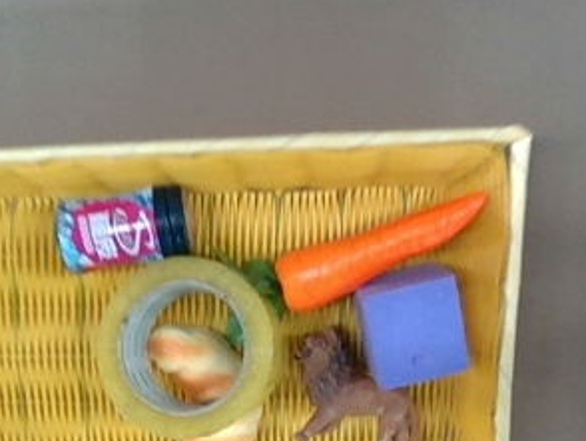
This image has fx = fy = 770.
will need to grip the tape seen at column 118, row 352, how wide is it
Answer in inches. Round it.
4
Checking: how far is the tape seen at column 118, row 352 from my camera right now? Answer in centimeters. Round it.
48
